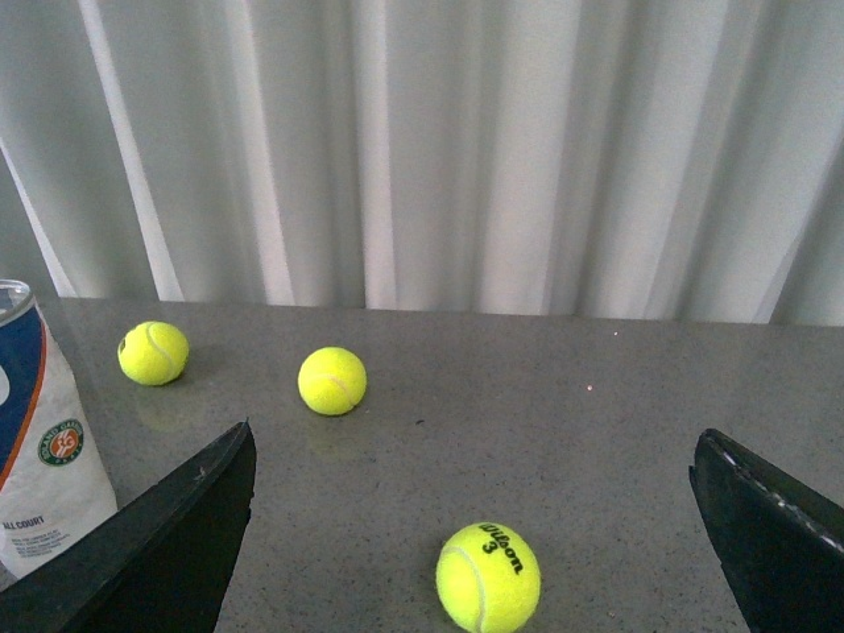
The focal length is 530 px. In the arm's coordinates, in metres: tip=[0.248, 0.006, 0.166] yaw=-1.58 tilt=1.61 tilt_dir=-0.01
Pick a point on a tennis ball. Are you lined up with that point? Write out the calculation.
Tennis ball: at (488, 567)
Spot straight below the gripper: below the image
Offset right in the image ≈ 0.028 m
Offset up in the image ≈ 0.133 m
Image right, in the arm's axes = (cos(yaw), sin(yaw)) = (cos(-1.58), sin(-1.58)) = (-0.009, -1.000)
Image up, in the arm's axes = (-sin(yaw), cos(yaw)) = (1.000, -0.009)
Move = offset right × image right + offset up × image up = 0.028 × (-0.009, -1.000) + 0.133 × (1.000, -0.009) = (0.133, -0.029) m
New position = tip + move = (0.248, 0.006) + (0.133, -0.029) = (0.381, -0.023) m
Distance to move = √(0.133² + (-0.029)²) = 0.136 m
Lined up (within 0.02 m)? 0.136 ≥ 0.02, so no
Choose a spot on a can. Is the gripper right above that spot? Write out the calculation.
Can: at (57, 493)
Spot straight below the gripper: below the image
Offset right in the image ≈ -0.234 m
Offset up in the image ≈ 0.152 m
Image right, in the arm's axes = (cos(yaw), sin(yaw)) = (cos(-1.58), sin(-1.58)) = (-0.009, -1.000)
Image up, in the arm's axes = (-sin(yaw), cos(yaw)) = (1.000, -0.009)
Move = offset right × image right + offset up × image up = -0.234 × (-0.009, -1.000) + 0.152 × (1.000, -0.009) = (0.154, 0.233) m
New position = tip + move = (0.248, 0.006) + (0.154, 0.233) = (0.402, 0.239) m
Distance to move = √(0.154² + 0.233²) = 0.279 m
Lined up (within 0.02 m)? 0.279 ≥ 0.02, so no
